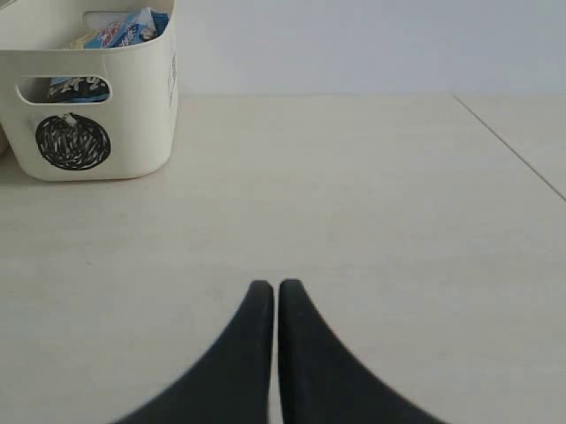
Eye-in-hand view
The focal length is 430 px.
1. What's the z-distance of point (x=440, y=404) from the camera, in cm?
27.3 cm.
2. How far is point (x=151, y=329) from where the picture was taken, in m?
0.313 m.
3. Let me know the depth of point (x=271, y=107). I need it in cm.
63.1 cm.
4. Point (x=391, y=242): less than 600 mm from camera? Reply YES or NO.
YES.
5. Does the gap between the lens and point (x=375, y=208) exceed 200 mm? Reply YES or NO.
YES.
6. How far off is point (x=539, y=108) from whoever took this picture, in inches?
25.6 in.
